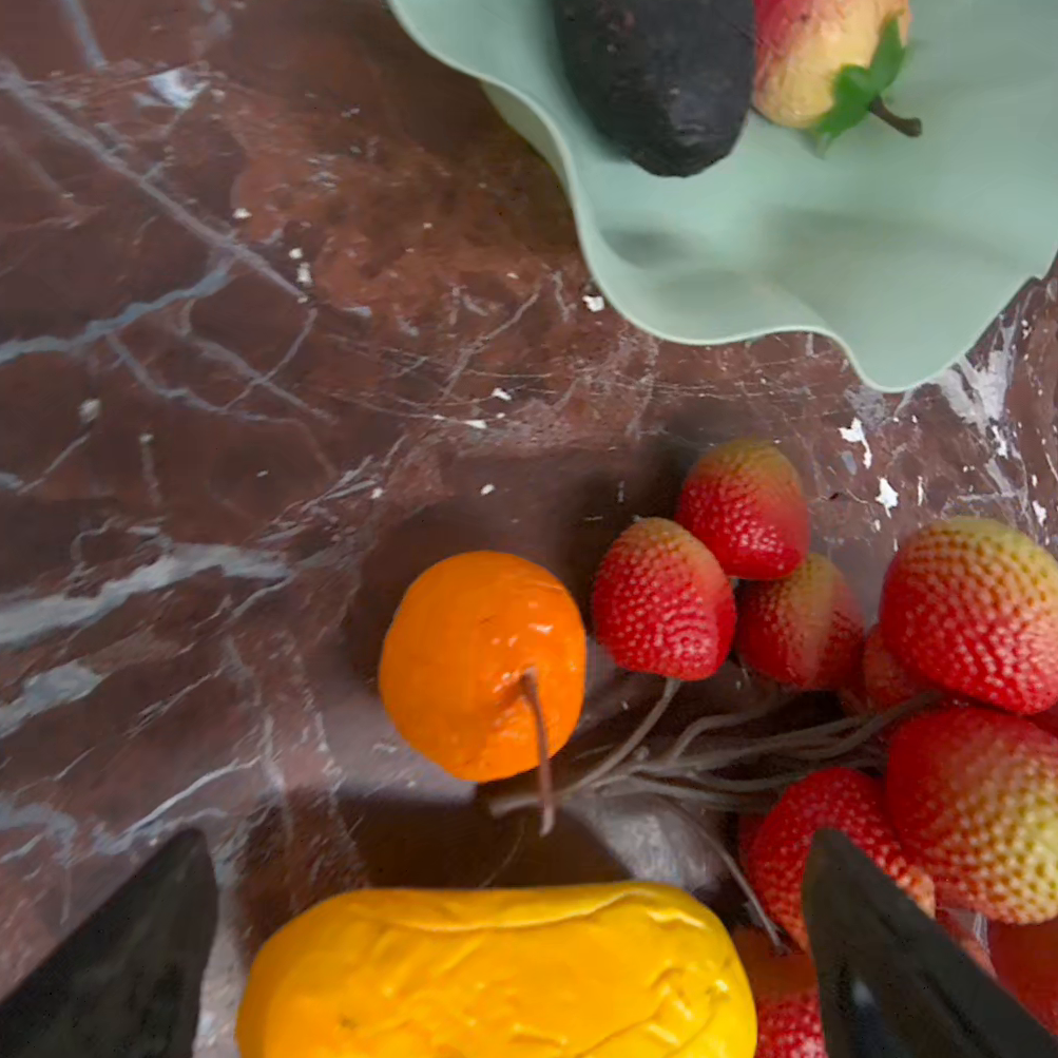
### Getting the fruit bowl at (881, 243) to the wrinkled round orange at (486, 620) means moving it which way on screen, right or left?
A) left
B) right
A) left

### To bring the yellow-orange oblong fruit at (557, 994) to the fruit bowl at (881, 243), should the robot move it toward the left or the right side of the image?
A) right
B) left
A) right

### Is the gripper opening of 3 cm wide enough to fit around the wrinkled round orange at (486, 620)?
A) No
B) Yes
A) No

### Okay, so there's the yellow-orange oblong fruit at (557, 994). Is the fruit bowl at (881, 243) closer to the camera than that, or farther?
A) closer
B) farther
B) farther

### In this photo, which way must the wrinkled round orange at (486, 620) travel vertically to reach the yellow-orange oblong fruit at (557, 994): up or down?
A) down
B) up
A) down

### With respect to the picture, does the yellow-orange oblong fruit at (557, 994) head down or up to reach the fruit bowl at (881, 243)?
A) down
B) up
B) up

